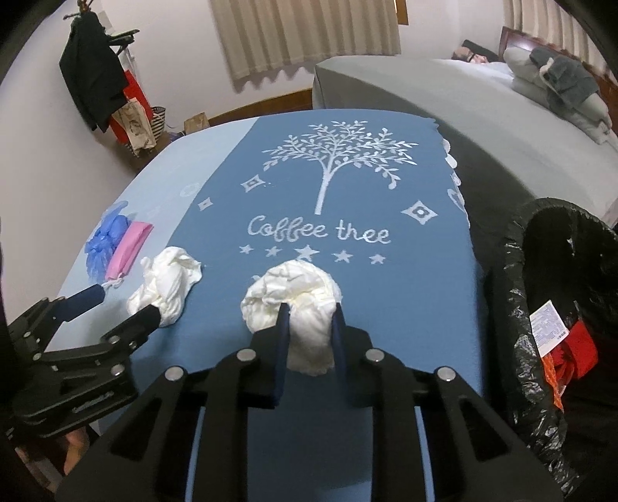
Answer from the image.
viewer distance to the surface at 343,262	18 cm
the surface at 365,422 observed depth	11 cm
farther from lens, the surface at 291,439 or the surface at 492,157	the surface at 492,157
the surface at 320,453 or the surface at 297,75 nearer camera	the surface at 320,453
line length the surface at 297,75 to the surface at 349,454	229 cm
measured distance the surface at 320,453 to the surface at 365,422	3 cm
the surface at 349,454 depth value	10 cm
